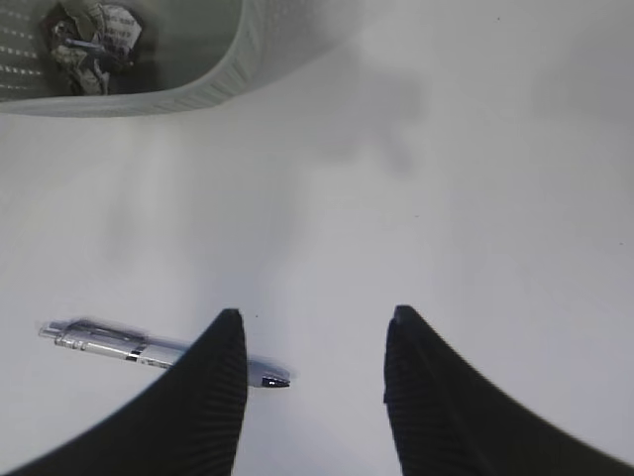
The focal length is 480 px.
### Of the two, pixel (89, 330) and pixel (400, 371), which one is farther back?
pixel (89, 330)

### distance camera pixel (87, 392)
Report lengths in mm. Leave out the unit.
295

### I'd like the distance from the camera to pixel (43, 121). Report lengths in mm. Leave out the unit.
289

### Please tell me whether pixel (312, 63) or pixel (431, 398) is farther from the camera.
pixel (312, 63)

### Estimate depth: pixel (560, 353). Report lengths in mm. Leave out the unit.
281

